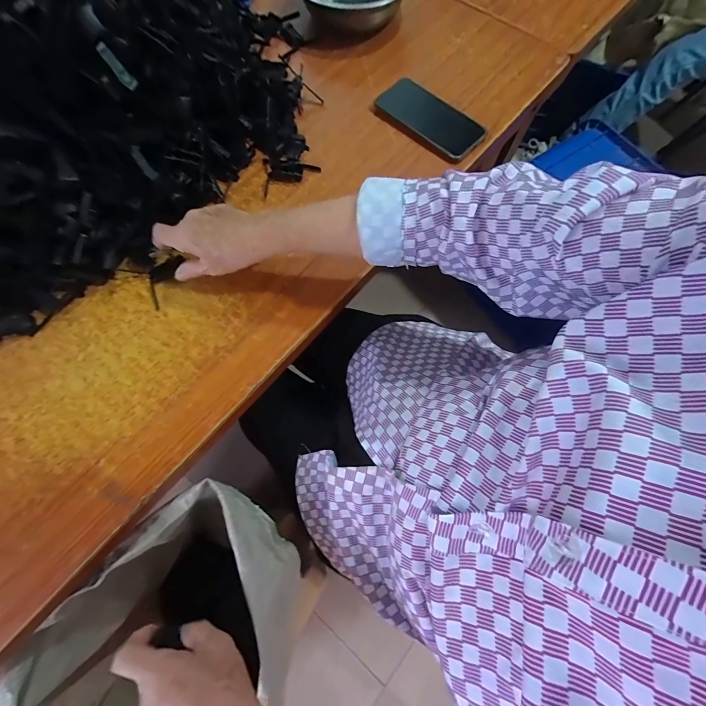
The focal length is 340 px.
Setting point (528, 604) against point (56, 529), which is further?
point (56, 529)

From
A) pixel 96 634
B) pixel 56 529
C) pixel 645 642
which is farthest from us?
pixel 96 634

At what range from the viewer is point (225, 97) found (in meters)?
0.421

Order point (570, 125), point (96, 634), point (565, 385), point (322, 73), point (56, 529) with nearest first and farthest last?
1. point (565, 385)
2. point (56, 529)
3. point (96, 634)
4. point (322, 73)
5. point (570, 125)

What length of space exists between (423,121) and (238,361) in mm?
428

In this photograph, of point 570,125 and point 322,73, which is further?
point 570,125

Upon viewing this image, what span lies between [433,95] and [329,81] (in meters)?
0.166

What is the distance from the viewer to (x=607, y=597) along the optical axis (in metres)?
0.149

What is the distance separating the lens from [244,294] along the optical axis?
424mm

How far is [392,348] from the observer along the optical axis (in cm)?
44.5

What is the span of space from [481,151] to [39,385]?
2.118 feet

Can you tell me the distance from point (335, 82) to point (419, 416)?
1.787ft

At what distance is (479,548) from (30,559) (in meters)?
0.411

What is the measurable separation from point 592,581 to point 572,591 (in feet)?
0.037

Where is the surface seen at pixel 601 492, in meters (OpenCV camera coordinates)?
(0.122, 0.068, 0.166)

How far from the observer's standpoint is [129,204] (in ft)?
1.235

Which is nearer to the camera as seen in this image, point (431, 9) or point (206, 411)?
point (206, 411)

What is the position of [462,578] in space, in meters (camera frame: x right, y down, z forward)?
(0.074, 0.152, 0.228)

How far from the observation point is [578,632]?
0.160 meters

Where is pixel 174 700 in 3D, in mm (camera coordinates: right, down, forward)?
(-137, 269, 262)

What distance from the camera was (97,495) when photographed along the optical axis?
34.7 centimetres

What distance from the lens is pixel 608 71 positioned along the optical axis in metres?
0.933

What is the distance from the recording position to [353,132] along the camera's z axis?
1.678ft
